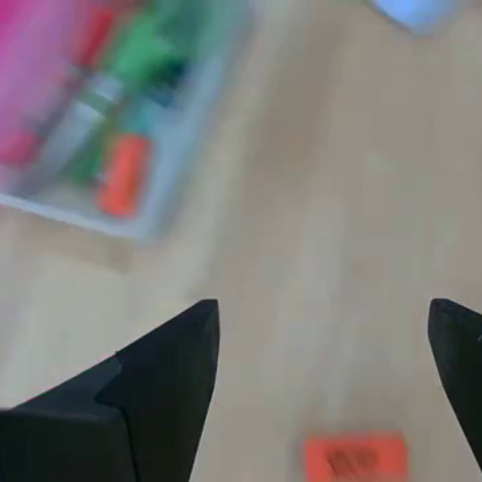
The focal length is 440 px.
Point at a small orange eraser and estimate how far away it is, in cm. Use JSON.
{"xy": [354, 457], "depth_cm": 20.8}
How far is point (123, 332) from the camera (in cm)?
24.2
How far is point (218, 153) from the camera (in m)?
0.28
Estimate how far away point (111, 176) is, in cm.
25.9
